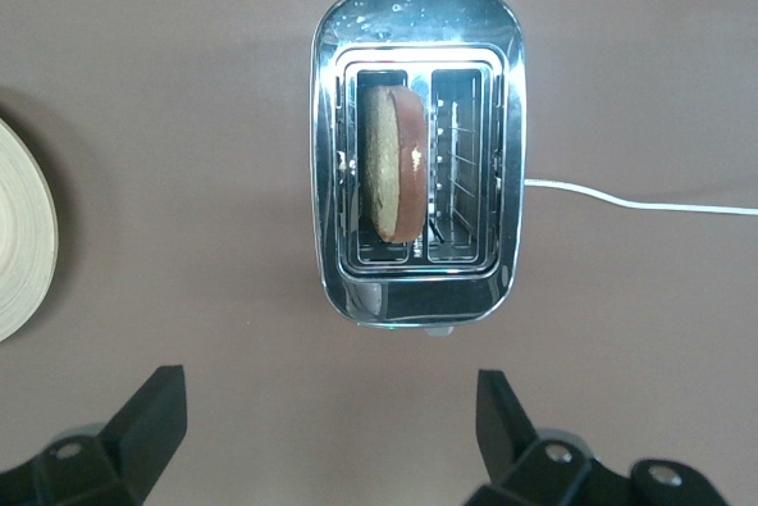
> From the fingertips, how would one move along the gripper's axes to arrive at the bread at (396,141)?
Right by 3 cm, up by 8 cm and forward by 15 cm.
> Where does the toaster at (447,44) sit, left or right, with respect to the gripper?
Right.
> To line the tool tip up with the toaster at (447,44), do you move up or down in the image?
Up.
